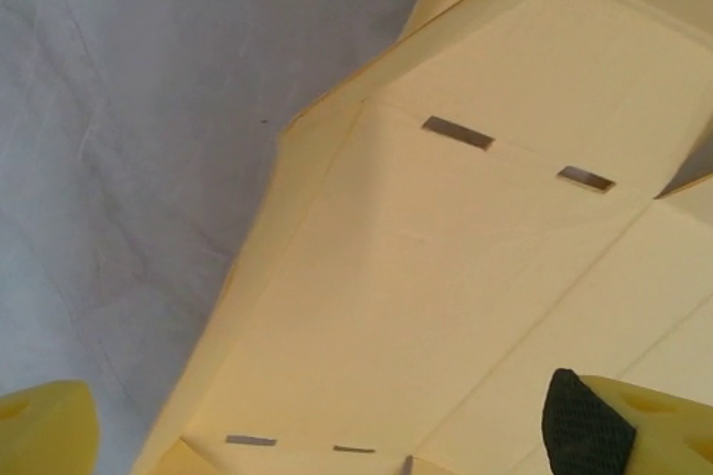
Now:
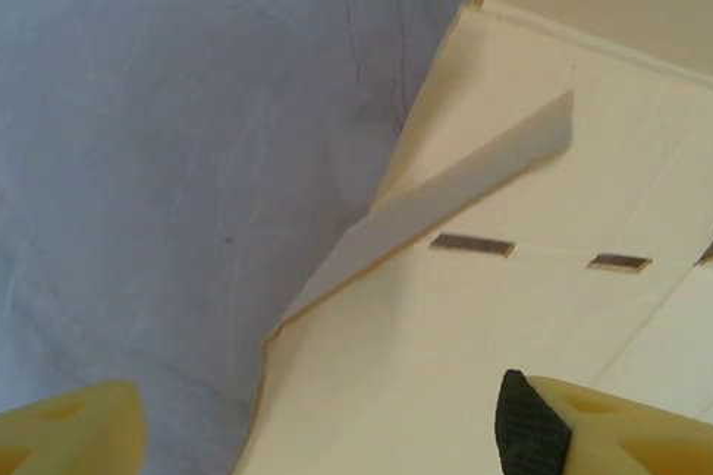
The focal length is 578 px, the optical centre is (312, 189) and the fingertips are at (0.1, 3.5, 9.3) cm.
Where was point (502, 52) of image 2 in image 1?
out of view
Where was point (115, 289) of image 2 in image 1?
[166, 153]
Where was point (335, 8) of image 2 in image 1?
out of view
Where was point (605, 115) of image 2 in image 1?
[572, 32]
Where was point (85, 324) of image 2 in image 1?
[138, 182]
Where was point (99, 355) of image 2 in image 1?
[144, 211]
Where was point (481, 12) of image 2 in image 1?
out of view
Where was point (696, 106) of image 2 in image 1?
[654, 40]
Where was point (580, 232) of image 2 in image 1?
[552, 140]
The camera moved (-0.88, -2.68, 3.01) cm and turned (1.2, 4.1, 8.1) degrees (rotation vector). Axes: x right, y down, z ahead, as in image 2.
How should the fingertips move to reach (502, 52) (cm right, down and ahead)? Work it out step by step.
Match in image 1: out of view, so can't triangulate
Depth ~ 9.0 cm
Right of the camera = (x - centre x) * depth / focal length = (502 - 312) * 9.0 / 578 = 3.0 cm
Down from the camera = (y - centre y) * depth / focal length = (52 - 189) * 9.0 / 578 = -2.1 cm
From the fingertips = (right, down, depth) - fingertips = (3.0, -2.1, 9.0) - (0.1, 3.5, 9.3) = (2.9, -5.6, -0.3) cm
Is that point where the fingertips would close? no
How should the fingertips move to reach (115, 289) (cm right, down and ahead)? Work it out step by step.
Match in image 1: (166, 153)
Lens distortion: small
With the camera's turn undone = (166, 153) rotated by (-1.2, -4.1, -8.1) degrees = (119, 189)
Disparity in y = 189 - 289 = -100 px
Pixels from centre = 189 - 189 = 0 px
Depth = (focal length * move down - pixels from centre * move ahead) / disparity = (578 * (-2.68) - 0 * 3.01) / (-100) = (-1549.04 - 0) / (-100) = -1549.04 / (-100) = 15.5 cm
Right of the camera = (x - centre x) * depth / focal length = (115 - 312) * 15.5 / 578 = -5.3 cm
Down from the camera = (y - centre y) * depth / focal length = (289 - 189) * 15.5 / 578 = 2.7 cm
From the fingertips = (right, down, depth) - fingertips = (-5.3, 2.7, 15.5) - (0.1, 3.5, 9.3) = (-5.4, -0.8, 6.2) cm
Is that point where the fingertips would close? no
